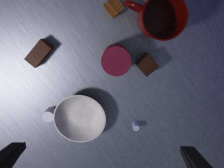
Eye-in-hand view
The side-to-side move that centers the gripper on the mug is 0.096 m to the right.
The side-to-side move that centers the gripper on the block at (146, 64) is 0.064 m to the right.
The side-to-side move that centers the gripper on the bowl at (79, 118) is 0.099 m to the left.
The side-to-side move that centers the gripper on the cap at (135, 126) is 0.044 m to the right.
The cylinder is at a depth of 0.368 m.
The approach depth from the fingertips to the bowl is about 0.328 m.
